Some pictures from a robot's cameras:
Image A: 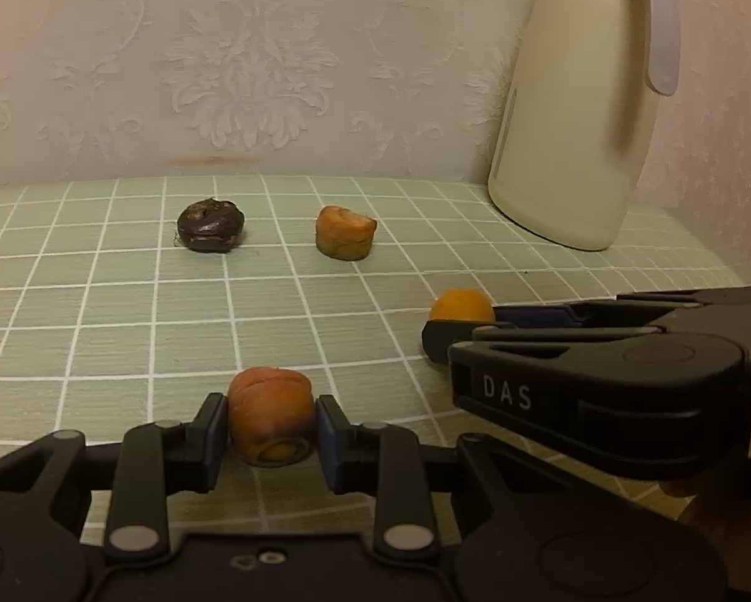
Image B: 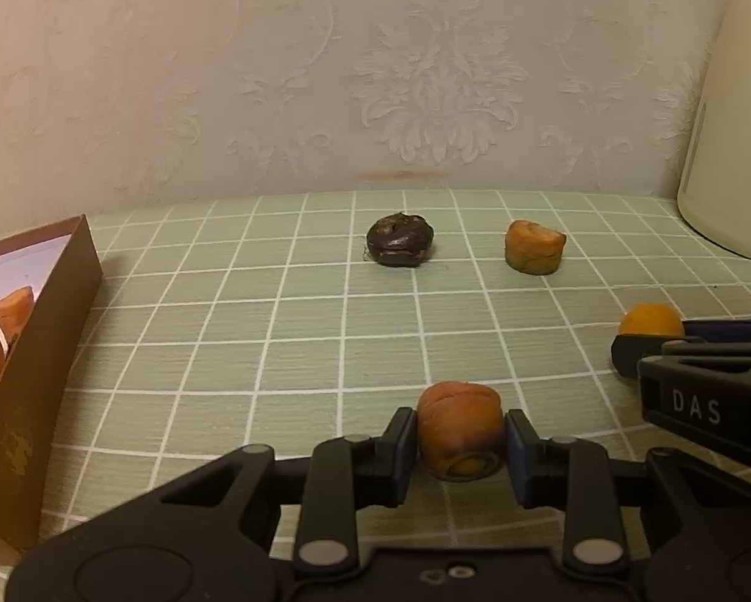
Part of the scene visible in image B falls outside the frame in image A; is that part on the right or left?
left
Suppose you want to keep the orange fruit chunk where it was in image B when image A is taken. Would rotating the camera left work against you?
no
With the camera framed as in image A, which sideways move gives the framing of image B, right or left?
left
